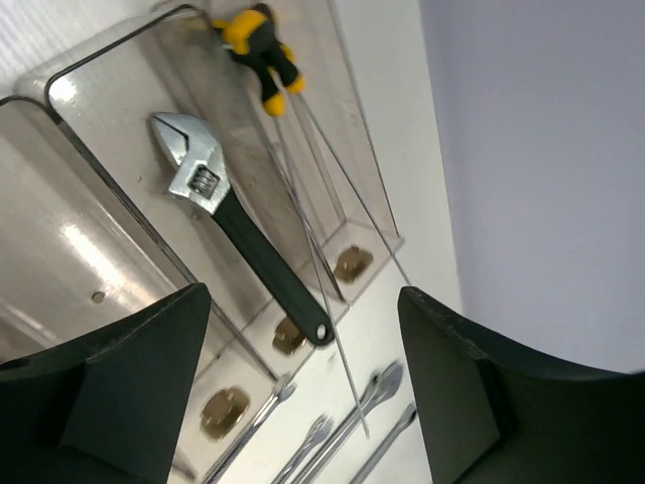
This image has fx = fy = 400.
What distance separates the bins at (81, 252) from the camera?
218 millimetres
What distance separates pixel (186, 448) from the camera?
265 millimetres
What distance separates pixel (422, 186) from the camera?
462 millimetres
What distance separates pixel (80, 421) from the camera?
71 millimetres
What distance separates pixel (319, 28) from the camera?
291 millimetres
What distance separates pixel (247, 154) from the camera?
246 millimetres
